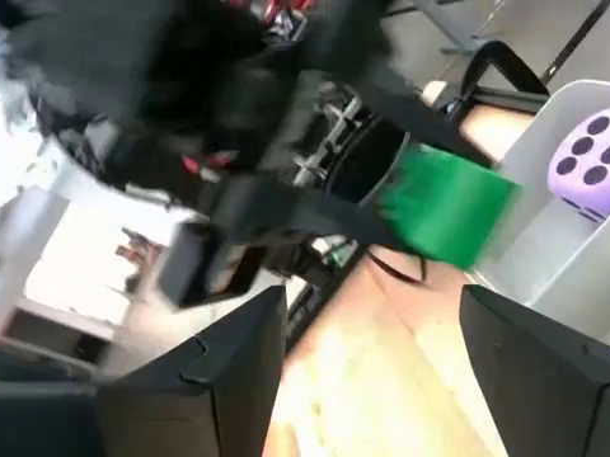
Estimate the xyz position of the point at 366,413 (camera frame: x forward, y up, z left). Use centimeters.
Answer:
(48.9, -22.3, -7.5)

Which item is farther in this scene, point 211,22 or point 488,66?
point 488,66

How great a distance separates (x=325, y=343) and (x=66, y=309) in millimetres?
4813

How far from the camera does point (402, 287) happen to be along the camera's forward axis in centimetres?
54.9

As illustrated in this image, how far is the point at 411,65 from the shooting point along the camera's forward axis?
299.4 cm

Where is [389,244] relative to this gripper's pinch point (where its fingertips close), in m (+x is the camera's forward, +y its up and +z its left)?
(0.045, 0.013, -0.014)

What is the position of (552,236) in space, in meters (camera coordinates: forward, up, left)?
(0.387, -0.008, -0.244)

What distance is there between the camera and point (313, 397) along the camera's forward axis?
597 millimetres

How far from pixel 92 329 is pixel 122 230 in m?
1.17

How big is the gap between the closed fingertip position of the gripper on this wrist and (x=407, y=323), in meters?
0.42

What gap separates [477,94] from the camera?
587mm

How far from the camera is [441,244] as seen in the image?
13.1 centimetres

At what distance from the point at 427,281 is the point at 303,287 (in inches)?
11.61

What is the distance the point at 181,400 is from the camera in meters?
0.05

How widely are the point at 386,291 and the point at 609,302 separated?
1.001 feet

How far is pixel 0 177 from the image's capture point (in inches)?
159.72

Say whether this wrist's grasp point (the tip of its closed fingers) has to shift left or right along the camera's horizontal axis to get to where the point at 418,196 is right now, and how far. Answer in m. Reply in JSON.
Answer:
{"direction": "right", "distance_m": 0.022}

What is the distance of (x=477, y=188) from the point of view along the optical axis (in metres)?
0.12

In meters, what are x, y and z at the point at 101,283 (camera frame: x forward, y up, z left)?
(4.686, -0.613, 2.252)

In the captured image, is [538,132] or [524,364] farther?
[538,132]

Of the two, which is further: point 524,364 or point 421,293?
point 421,293

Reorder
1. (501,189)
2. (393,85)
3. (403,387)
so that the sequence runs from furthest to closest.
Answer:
(403,387) → (393,85) → (501,189)

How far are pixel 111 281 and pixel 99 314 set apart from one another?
1.303 feet

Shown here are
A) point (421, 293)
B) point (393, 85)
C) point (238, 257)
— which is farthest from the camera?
point (421, 293)

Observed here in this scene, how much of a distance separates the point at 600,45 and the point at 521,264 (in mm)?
1722

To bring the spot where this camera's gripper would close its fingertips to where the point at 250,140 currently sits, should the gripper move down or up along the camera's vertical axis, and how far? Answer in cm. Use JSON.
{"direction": "up", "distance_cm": 5.6}

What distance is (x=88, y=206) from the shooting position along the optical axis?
4531 mm
